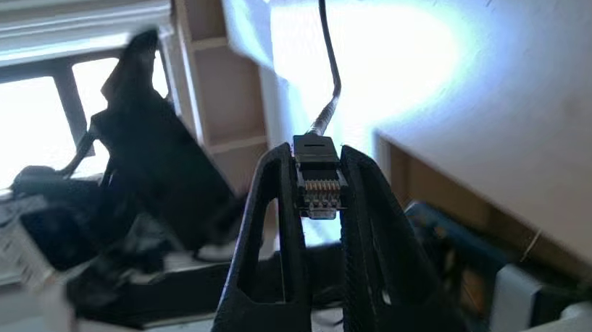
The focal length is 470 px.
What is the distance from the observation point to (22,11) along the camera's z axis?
2.115 m

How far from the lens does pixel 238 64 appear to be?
2.533m

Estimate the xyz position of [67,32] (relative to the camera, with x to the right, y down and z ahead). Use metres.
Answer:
(-1.093, -0.638, 2.204)

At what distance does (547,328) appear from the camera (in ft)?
1.435

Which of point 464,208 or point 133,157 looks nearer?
point 133,157

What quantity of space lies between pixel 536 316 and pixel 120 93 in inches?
18.47

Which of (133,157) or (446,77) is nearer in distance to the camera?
(133,157)

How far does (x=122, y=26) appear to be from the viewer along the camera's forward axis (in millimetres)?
2258

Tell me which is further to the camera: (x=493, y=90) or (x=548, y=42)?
(x=493, y=90)

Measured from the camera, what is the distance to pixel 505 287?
0.547 meters

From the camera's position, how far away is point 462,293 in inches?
25.37

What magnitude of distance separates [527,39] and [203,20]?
2147 millimetres

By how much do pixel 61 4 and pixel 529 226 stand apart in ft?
7.499

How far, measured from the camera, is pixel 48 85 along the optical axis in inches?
97.29

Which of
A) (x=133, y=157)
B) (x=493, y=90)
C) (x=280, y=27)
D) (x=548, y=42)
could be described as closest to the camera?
(x=133, y=157)

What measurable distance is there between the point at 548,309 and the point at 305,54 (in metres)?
0.680

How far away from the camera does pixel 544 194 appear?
45.2 centimetres

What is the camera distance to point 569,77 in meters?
0.395

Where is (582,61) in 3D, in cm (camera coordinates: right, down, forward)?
(22.7, -8.3, 37.9)

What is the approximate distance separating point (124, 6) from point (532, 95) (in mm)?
2184

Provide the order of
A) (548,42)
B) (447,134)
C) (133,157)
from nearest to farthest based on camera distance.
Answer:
(133,157), (548,42), (447,134)

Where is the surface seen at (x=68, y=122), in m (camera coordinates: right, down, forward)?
(-1.269, -0.243, 2.560)

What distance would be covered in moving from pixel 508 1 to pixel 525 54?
5.2 centimetres
